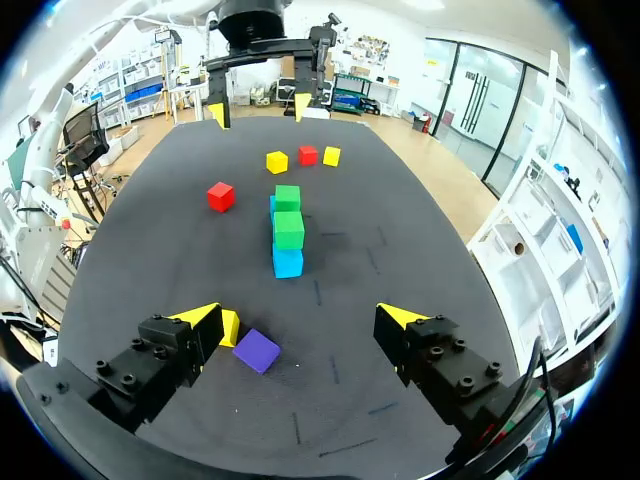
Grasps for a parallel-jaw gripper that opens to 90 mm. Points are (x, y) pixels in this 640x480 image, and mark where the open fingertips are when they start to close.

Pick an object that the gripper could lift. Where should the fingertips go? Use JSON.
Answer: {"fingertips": [[200, 213], [241, 190]]}

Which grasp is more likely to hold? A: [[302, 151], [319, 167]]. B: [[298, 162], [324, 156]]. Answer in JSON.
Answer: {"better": "A", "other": "blocked"}

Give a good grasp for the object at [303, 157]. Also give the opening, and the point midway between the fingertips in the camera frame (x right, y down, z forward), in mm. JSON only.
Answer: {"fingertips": [[295, 159], [319, 159]], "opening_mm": 50, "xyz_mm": [2, -154, 422]}

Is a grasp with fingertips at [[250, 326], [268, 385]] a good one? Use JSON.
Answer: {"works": true}

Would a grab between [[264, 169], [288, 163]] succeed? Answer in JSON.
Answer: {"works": true}

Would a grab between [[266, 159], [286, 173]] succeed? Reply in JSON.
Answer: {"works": true}

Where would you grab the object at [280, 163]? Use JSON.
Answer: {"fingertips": [[265, 170], [289, 163]]}

